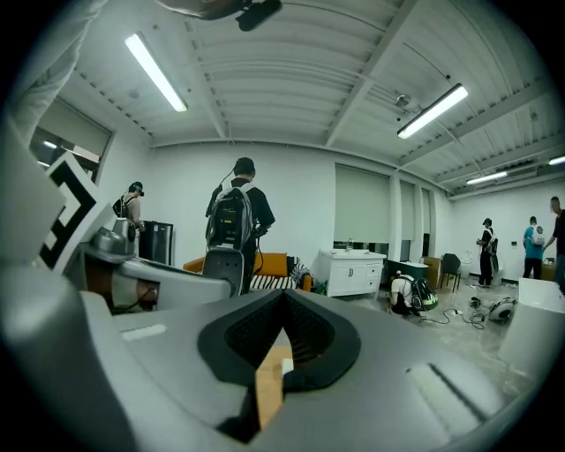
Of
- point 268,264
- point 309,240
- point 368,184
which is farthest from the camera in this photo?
point 368,184

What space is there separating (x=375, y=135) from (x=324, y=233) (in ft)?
6.538

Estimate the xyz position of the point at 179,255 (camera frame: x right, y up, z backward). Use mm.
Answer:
(-1922, -596, -2033)

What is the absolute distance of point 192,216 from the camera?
2.100 m

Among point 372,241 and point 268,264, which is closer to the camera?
point 268,264

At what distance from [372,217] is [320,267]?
1.568 m

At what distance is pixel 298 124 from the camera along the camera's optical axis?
193.1 centimetres

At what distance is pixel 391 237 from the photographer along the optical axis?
8.264 ft

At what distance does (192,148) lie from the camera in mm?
2179

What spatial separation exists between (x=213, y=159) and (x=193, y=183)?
0.576 meters

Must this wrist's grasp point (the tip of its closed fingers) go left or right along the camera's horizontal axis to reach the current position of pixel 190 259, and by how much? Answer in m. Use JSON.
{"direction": "left", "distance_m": 1.685}

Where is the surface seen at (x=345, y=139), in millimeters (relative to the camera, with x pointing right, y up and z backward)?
(1127, 1544, -2120)

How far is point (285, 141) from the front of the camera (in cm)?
214.8

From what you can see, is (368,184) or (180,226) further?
(368,184)

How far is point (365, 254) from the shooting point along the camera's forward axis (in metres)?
1.866

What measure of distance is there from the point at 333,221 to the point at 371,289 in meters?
1.321

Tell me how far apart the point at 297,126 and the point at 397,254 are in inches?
128.98

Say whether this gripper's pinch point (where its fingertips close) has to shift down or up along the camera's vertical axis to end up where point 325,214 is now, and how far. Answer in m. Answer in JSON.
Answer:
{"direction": "up", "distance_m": 0.196}

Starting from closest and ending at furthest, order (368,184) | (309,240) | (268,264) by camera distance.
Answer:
(268,264), (309,240), (368,184)

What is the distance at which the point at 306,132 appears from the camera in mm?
2116

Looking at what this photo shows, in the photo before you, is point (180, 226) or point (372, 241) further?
point (372, 241)

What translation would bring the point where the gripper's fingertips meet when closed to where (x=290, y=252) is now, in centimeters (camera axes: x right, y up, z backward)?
(9.3, -43.6, -210.3)

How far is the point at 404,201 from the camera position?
2.613m

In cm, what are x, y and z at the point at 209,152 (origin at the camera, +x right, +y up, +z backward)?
(-145.5, 136.9, -220.5)

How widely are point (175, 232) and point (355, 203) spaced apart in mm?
3523

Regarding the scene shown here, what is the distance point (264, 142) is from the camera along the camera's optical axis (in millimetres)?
2307

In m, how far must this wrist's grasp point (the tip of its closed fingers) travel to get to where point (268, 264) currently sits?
1.970
